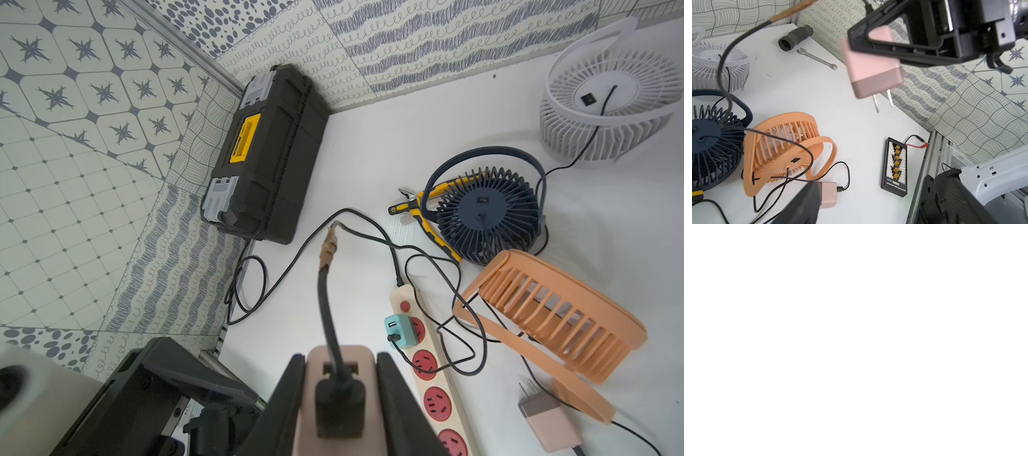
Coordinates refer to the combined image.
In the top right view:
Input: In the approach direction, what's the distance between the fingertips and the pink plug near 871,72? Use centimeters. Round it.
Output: That'd be 7 centimeters.
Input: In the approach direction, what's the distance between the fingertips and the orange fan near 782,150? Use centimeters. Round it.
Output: That'd be 17 centimeters.
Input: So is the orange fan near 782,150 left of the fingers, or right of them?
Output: left
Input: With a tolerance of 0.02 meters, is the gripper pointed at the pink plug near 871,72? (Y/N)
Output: N.
